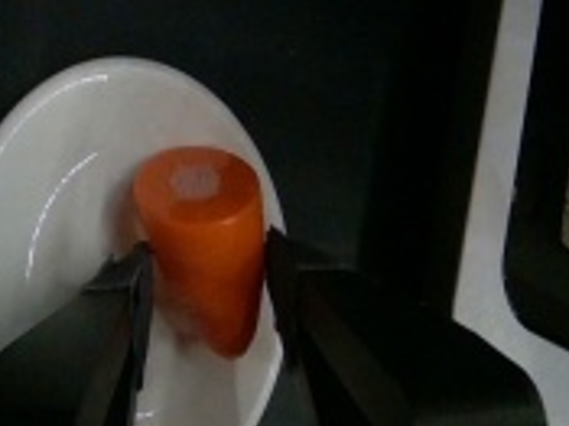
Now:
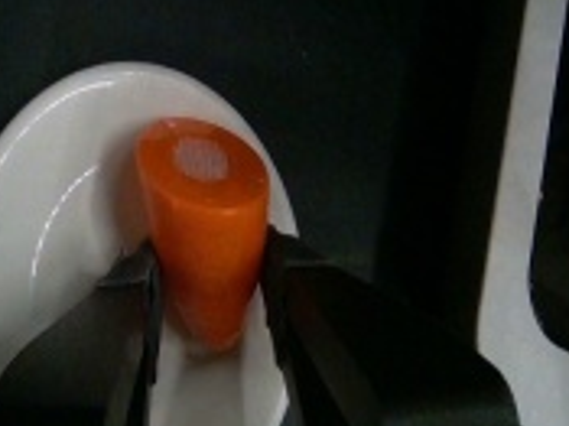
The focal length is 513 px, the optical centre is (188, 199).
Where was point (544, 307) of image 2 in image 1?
[517, 295]
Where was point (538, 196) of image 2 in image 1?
[512, 189]
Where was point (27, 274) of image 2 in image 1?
[24, 263]
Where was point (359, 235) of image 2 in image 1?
[343, 225]
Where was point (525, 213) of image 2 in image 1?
[499, 204]
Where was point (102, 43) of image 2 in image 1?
[97, 39]
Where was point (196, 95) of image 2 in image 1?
[187, 90]
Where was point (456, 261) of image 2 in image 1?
[435, 250]
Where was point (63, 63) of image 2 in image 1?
[59, 57]
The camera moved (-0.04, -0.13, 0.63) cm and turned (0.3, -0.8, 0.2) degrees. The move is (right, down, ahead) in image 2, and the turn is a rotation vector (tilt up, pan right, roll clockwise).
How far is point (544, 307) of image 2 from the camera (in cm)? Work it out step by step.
Same point in image 1: (517, 295)
Lens distortion: small, but non-square pixels can throw off triangulation
Estimated depth ≈ 14.5 cm
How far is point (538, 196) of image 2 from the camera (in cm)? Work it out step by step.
Same point in image 1: (512, 189)
Lens distortion: small
Corrected for the turn = (512, 189) rotated by (-0.3, 0.8, -0.2) degrees = (522, 190)
Shift in x = 522 − 538 = -16 px
Pixels from centre = 522 − 188 = 334 px
Depth = (focal length × move right − pixels from centre × move ahead) / shift = (513 × (-0.04) − 334 × 0.63) / (-16) = (-20.52 − 210.42) / (-16) = -230.94 / (-16) = 14.4 cm
